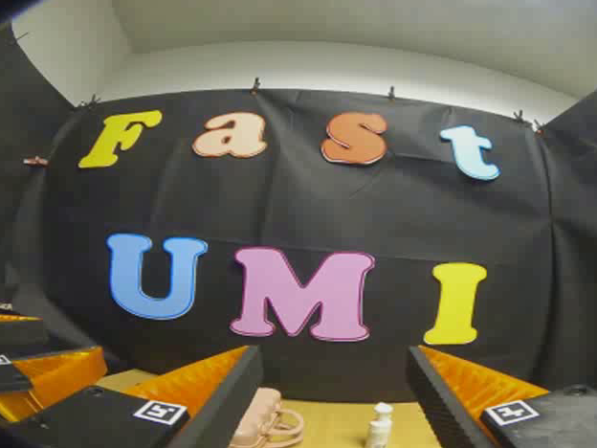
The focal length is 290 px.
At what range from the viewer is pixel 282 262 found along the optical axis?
2.437ft

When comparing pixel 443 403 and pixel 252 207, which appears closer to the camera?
pixel 443 403

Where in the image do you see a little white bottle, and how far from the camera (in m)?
[379, 427], 0.423 m

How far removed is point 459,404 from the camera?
6.8 cm

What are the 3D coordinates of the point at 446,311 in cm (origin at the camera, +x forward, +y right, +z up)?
(68.4, 40.1, -26.6)

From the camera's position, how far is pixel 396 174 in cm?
78.5

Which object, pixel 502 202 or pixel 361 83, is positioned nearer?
pixel 502 202

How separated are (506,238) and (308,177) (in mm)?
635

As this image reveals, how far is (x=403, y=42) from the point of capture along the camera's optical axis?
5.153ft

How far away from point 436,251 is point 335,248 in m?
0.280

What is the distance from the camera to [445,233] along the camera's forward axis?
73.3cm

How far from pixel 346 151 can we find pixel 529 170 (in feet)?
2.193

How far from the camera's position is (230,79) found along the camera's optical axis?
1312mm

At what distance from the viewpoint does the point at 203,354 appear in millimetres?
717

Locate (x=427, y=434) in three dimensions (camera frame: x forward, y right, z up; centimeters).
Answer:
(49.3, 31.7, -61.6)

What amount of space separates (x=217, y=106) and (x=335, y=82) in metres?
0.817

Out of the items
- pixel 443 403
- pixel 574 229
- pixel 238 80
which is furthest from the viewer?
pixel 238 80

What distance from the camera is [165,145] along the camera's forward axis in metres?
0.866
